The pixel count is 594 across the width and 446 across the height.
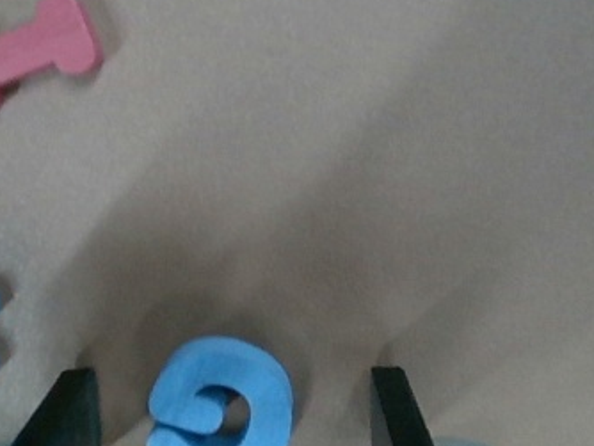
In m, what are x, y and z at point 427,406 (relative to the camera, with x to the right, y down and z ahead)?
(0.029, 0.041, 0.161)

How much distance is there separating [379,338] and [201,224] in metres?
0.047

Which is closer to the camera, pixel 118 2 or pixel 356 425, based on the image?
pixel 118 2

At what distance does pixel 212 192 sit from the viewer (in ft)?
0.488

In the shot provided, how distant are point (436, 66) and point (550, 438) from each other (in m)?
0.088

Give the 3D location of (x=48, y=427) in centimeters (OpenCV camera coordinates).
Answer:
(-4.7, 3.8, 13.2)

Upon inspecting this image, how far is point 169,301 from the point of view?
0.154 m

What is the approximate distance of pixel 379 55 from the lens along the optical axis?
0.470 feet

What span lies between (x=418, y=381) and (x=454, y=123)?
5.8cm

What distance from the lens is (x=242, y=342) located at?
0.510 feet

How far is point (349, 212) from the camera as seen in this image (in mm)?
150

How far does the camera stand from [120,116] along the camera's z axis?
14.5cm

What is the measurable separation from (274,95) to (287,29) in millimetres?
14

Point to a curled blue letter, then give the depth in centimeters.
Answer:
(223, 411), 15.4 centimeters

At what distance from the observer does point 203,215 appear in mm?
150

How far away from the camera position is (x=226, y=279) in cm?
15.3
